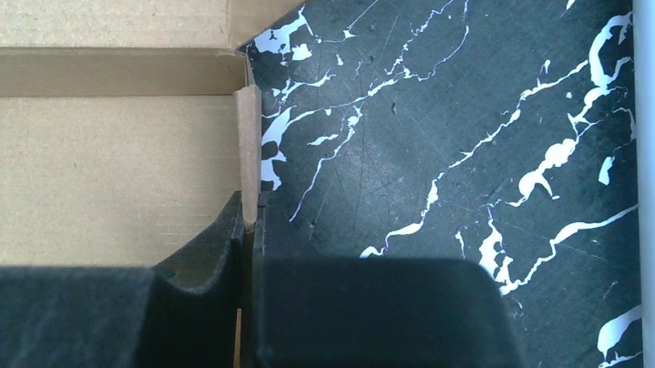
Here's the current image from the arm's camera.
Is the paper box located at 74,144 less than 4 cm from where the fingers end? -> no
